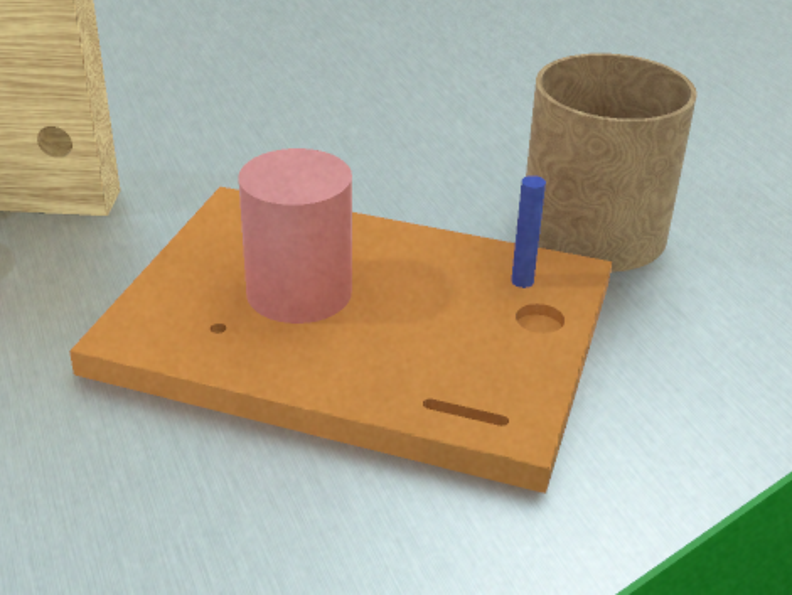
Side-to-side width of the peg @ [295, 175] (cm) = 5
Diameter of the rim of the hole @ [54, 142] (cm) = 2
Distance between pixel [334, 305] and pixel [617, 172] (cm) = 15
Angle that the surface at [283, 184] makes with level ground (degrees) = 0
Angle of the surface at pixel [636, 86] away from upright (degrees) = 0
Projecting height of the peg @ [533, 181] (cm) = 5
